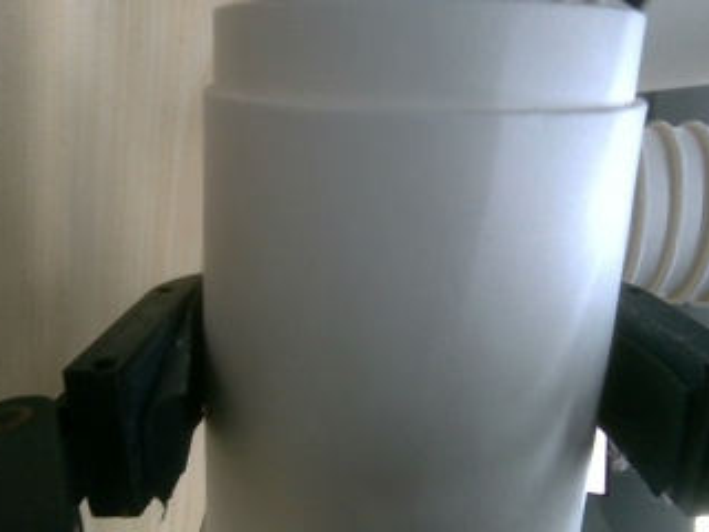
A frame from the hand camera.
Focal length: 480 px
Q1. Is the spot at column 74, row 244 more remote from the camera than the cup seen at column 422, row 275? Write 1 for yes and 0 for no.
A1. 1

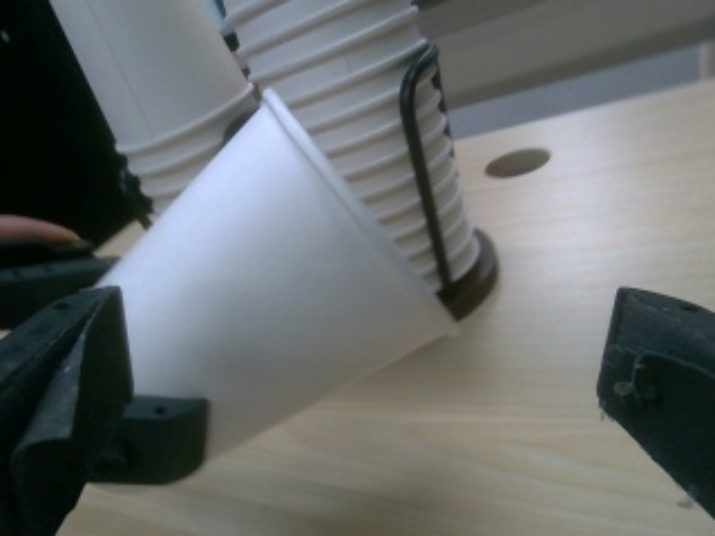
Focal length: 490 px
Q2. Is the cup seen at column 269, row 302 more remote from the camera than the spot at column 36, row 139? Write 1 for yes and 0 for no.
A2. 0

